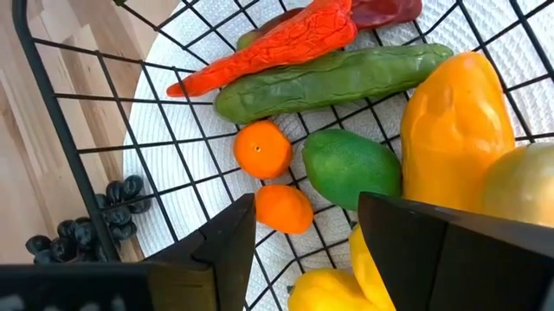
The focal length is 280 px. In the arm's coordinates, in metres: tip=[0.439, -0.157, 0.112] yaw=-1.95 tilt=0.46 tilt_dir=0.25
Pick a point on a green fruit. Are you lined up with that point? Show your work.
Green fruit: pixel (352, 167)
Where the gripper would land: (329, 187)
Offset right in the picture ≈ 0.014 m
Offset up in the picture ≈ 0.012 m
Picture right, in the arm's axes = (cos(yaw), sin(yaw)) = (cos(-1.95), sin(-1.95)) = (-0.370, -0.929)
Picture up, in the arm's axes = (-sin(yaw), cos(yaw)) = (0.929, -0.370)
Move = offset right · picture right + offset up · picture up = 0.014 · (-0.370, -0.929) + 0.012 · (0.929, -0.370) = (0.006, -0.017) m
Goal = tip + move = (0.439, -0.157) + (0.006, -0.017) = (0.445, -0.174) m
Length of the move = √(0.006² + (-0.017)²) = 0.018 m
Lined up (within 0.02 m)? 0.018 < 0.02, so yes
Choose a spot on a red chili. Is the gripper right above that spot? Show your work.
Red chili: pixel (318, 31)
Where the gripper would land: (329, 187)
Offset right in the picture ≈ -0.005 m
Offset up in the picture ≈ 0.087 m
Picture right, in the arm's axes = (cos(yaw), sin(yaw)) = (cos(-1.95), sin(-1.95)) = (-0.370, -0.929)
Picture up, in the arm's axes = (-sin(yaw), cos(yaw)) = (0.929, -0.370)
Move = offset right · picture right + offset up · picture up = -0.005 · (-0.370, -0.929) + 0.087 · (0.929, -0.370) = (0.083, -0.028) m
Goal = tip + move = (0.439, -0.157) + (0.083, -0.028) = (0.522, -0.185) m
Length of the move = √(0.083² + (-0.028)²) = 0.088 m
Lined up (within 0.02 m)? 0.088 ≥ 0.02, so no
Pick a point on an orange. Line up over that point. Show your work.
Orange: pixel (262, 148)
Where the gripper would land: (329, 187)
Offset right in the picture ≈ -0.047 m
Offset up in the picture ≈ 0.024 m
Picture right, in the arm's axes = (cos(yaw), sin(yaw)) = (cos(-1.95), sin(-1.95)) = (-0.370, -0.929)
Picture up, in the arm's axes = (-sin(yaw), cos(yaw)) = (0.929, -0.370)
Move = offset right · picture right + offset up · picture up = -0.047 · (-0.370, -0.929) + 0.024 · (0.929, -0.370) = (0.040, 0.035) m
Goal = tip + move = (0.439, -0.157) + (0.040, 0.035) = (0.479, -0.122) m
Length of the move = √(0.040² + 0.035²) = 0.053 m
Already lined up (within 0.02 m)? 0.053 ≥ 0.02, so no
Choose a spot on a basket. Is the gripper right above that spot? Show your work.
Basket: pixel (539, 54)
Where the gripper would land: (329, 187)
Offset right in the picture ≈ 0.101 m
Offset up in the picture ≈ 0.068 m
Picture right, in the arm's axes = (cos(yaw), sin(yaw)) = (cos(-1.95), sin(-1.95)) = (-0.370, -0.929)
Picture up, in the arm's axes = (-sin(yaw), cos(yaw)) = (0.929, -0.370)
Move = offset right · picture right + offset up · picture up = 0.101 · (-0.370, -0.929) + 0.068 · (0.929, -0.370) = (0.026, -0.119) m
Goal = tip + move = (0.439, -0.157) + (0.026, -0.119) = (0.465, -0.276) m
Length of the move = √(0.026² + (-0.119)²) = 0.122 m
Lined up (within 0.02 m)? 0.122 ≥ 0.02, so no
